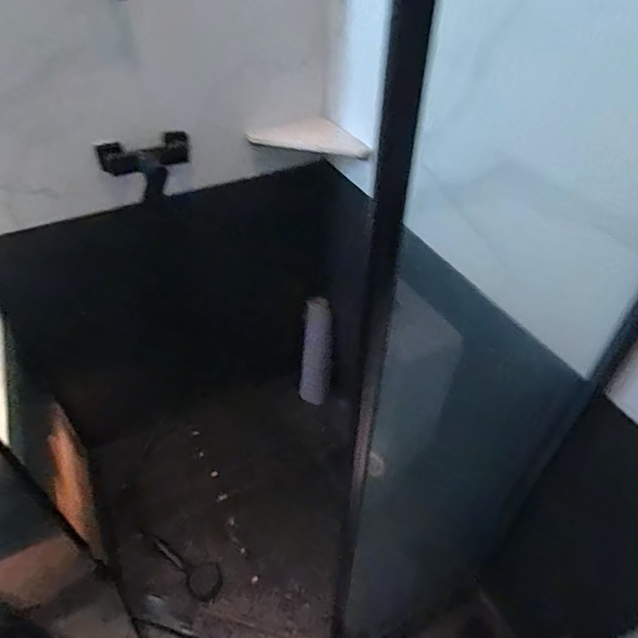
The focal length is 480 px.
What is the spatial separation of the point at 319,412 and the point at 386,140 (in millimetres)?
1484

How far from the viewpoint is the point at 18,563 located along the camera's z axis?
3.700ft

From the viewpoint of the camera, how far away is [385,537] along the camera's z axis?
145.7cm

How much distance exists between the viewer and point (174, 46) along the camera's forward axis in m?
1.051

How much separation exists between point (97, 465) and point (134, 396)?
0.237 metres

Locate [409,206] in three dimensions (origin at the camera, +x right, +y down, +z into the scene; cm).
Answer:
(20.0, -24.8, 105.4)

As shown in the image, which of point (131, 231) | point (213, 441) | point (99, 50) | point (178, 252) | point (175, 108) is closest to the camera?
point (99, 50)

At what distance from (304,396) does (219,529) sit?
20.74 inches

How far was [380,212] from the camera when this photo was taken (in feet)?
1.044

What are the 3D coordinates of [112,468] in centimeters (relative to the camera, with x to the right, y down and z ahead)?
(-66.8, 48.4, 155.2)

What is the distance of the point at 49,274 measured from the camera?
133.5 cm

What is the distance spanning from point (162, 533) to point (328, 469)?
578 mm

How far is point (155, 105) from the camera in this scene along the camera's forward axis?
109.9cm

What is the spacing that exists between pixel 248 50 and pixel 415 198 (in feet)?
1.802

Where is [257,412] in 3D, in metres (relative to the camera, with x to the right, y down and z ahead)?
(-0.220, 0.338, 1.725)

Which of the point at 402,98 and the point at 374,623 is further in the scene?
the point at 374,623

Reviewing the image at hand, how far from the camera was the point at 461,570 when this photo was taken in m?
1.367

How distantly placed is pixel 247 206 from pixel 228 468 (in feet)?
2.929

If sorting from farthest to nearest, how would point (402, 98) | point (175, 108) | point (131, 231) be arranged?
1. point (131, 231)
2. point (175, 108)
3. point (402, 98)

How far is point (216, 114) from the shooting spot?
1.205m

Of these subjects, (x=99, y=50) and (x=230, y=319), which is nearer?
(x=99, y=50)

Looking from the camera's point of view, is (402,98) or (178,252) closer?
(402,98)

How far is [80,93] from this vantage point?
40.27 inches
